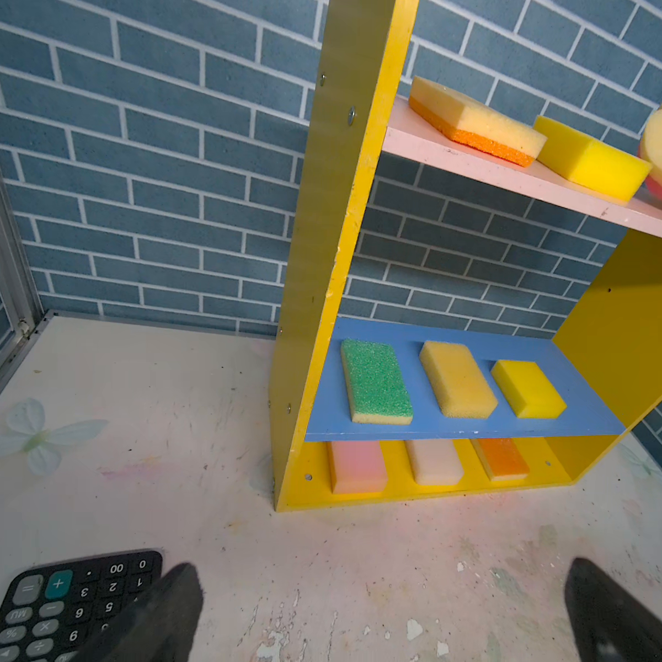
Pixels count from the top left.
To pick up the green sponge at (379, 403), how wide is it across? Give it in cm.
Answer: Just about 7.0 centimeters.
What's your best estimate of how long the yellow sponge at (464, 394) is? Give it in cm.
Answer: About 10.9 centimeters, I think.
